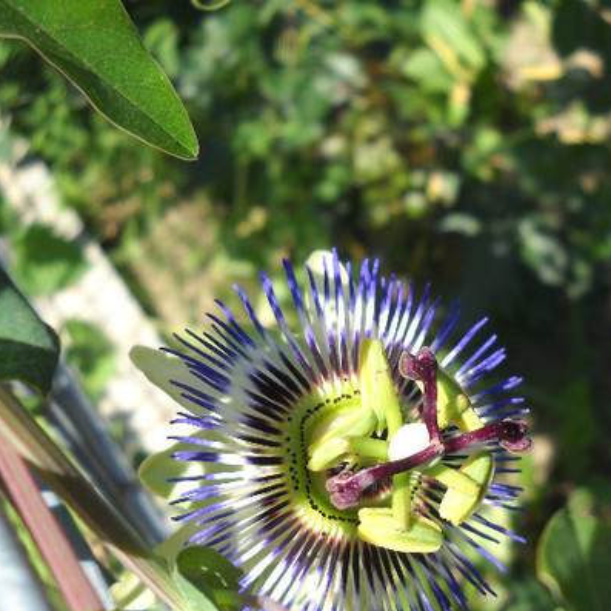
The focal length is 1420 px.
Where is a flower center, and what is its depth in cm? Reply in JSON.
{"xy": [408, 450], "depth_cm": 25.5}
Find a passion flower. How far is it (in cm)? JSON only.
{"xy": [347, 448], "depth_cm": 25.9}
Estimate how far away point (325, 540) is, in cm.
26.7
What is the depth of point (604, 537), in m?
0.226
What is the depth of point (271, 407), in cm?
27.0
